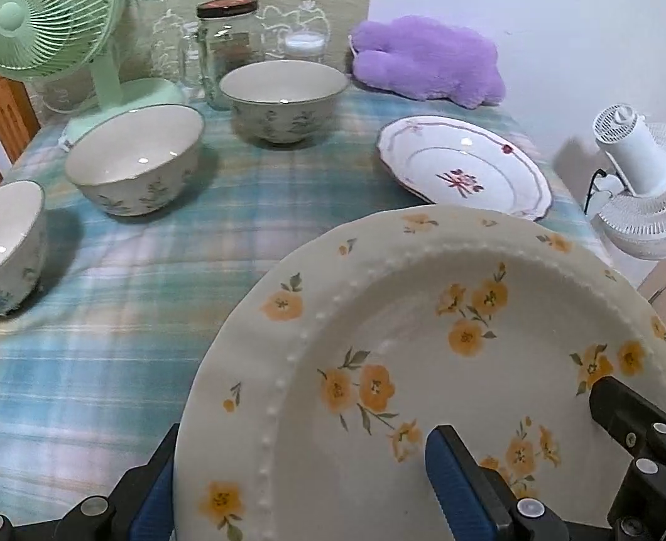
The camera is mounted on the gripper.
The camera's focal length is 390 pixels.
For the spot at pixel 532,418 and the spot at pixel 438,61, which is farther from the camera? -> spot at pixel 438,61
which one is more distant the spot at pixel 549,493 or the spot at pixel 584,322 -> spot at pixel 584,322
Which object lies further away from the lens, the spot at pixel 575,438 or the spot at pixel 327,27? -> spot at pixel 327,27
Checking: how far is the spot at pixel 328,479 from my camera right now, in cm? Roughly is fine. Number only. -> 10
In three-dimensional space, how far apart are the spot at pixel 328,479 and the spot at pixel 327,27, in cm? Roughly is fine. Number only. -> 58
